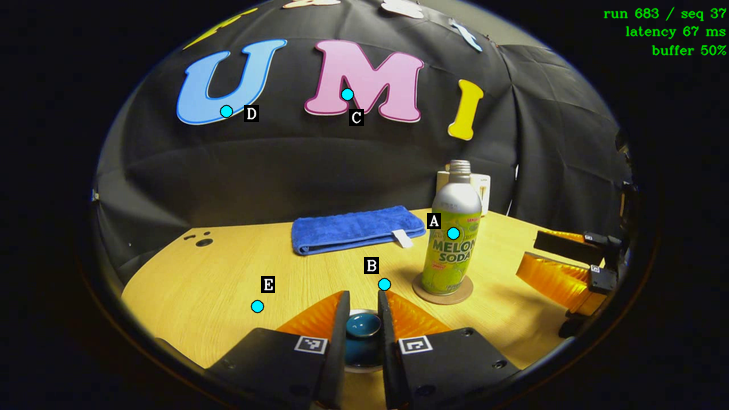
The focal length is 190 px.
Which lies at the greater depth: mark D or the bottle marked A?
mark D
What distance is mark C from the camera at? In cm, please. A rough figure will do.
~43 cm
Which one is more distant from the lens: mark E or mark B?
mark B
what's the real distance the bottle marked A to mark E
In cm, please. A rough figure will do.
~29 cm
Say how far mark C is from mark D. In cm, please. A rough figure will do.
~35 cm
